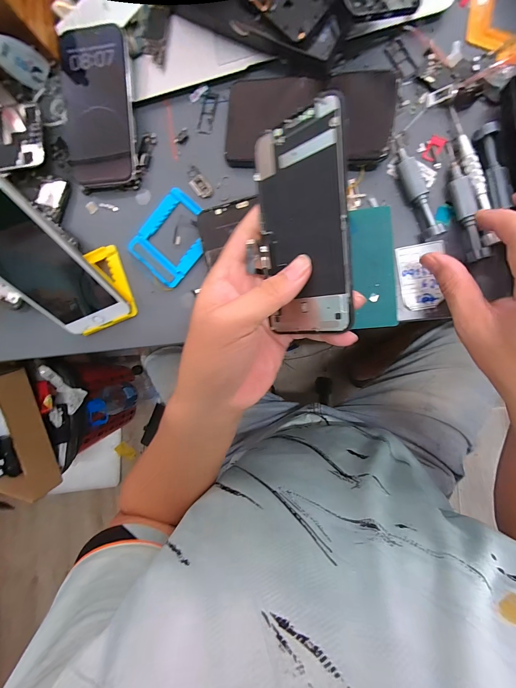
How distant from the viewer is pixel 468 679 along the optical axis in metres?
0.149

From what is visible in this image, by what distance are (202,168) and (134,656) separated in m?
0.386

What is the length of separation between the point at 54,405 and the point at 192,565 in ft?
2.223

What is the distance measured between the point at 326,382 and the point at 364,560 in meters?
0.788

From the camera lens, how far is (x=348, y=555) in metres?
0.224

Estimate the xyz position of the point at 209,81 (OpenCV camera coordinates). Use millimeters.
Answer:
(-49, -266, 296)

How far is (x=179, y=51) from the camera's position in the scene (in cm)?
29.4

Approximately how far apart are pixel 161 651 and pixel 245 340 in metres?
0.189

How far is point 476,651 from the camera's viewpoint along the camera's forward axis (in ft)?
0.523

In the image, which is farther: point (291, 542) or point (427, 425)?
point (427, 425)

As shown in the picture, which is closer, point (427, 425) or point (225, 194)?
point (225, 194)

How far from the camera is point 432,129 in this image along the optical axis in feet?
0.876

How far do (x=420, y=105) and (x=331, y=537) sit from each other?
0.388 metres

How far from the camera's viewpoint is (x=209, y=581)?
0.203 meters

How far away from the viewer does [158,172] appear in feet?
1.028

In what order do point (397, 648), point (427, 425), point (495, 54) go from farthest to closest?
point (427, 425) → point (495, 54) → point (397, 648)

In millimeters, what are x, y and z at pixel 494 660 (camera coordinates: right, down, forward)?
(126, 169, 156)

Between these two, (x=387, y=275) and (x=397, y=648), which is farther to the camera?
(x=387, y=275)

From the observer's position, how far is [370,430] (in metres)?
0.431

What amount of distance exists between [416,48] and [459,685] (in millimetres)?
457

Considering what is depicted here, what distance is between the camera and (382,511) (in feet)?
0.877

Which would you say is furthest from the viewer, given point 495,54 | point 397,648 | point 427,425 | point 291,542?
point 427,425

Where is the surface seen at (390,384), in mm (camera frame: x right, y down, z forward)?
(240, 73, 531)
